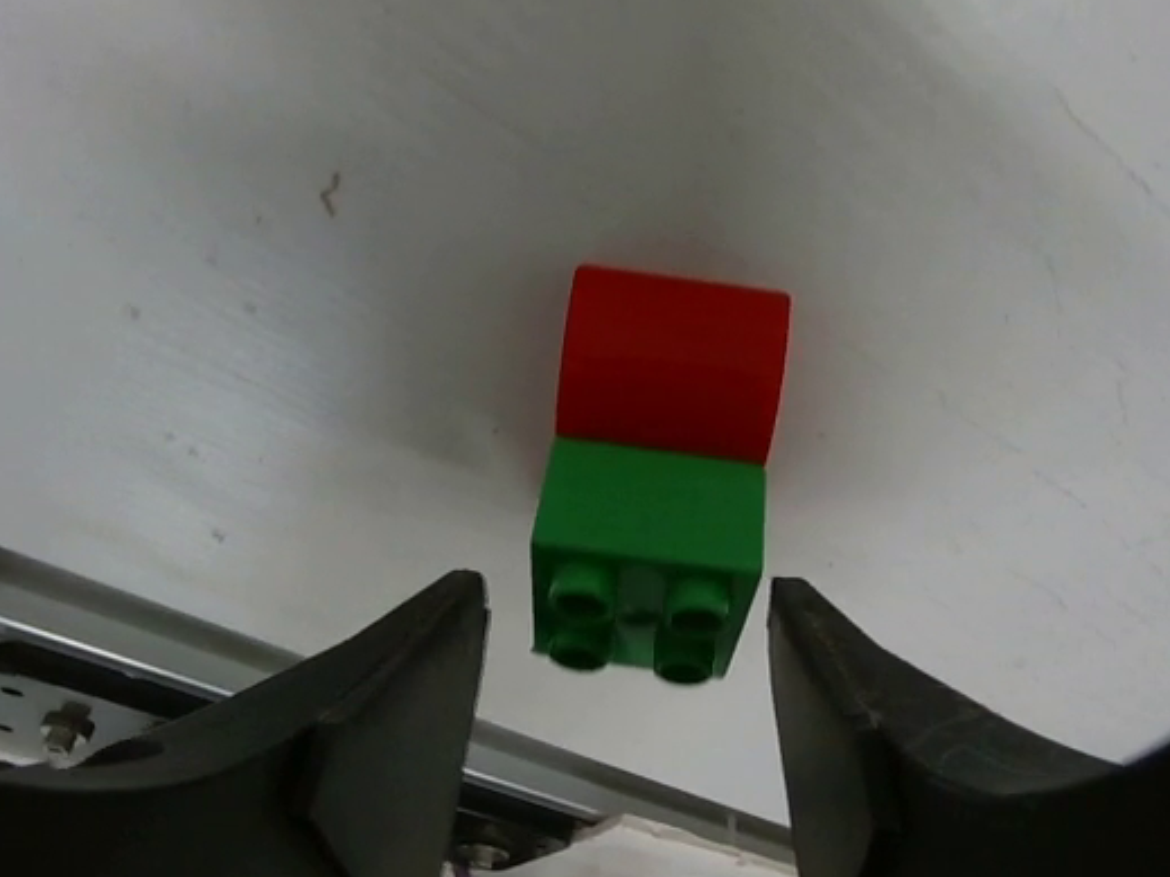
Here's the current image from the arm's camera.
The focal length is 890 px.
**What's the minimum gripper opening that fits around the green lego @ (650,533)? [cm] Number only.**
3.0

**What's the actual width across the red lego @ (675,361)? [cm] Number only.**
3.0

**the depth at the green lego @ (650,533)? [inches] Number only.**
4.7

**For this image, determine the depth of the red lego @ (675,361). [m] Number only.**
0.122

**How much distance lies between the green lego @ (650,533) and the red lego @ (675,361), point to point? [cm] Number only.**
2.4

